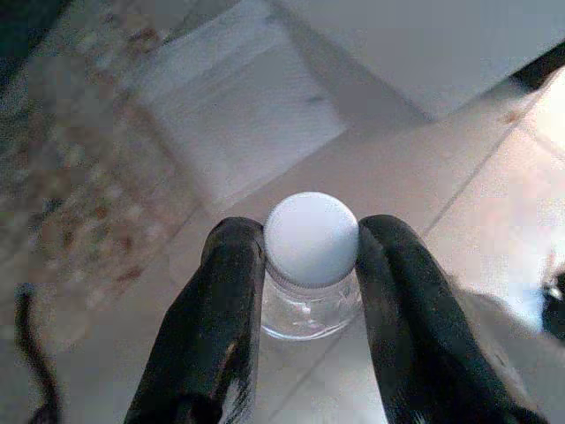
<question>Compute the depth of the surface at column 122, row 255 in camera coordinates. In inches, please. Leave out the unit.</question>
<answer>26.2</answer>
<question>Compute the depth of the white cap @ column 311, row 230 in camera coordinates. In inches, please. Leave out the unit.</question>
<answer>3.8</answer>
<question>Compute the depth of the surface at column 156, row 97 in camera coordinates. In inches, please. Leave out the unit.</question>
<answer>25.8</answer>
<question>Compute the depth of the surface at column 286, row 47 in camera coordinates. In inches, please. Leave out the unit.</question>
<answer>25.2</answer>
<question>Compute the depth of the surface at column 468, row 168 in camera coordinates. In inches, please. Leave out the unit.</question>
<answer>24.7</answer>
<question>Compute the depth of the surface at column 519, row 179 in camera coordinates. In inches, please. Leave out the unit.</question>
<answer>24.6</answer>
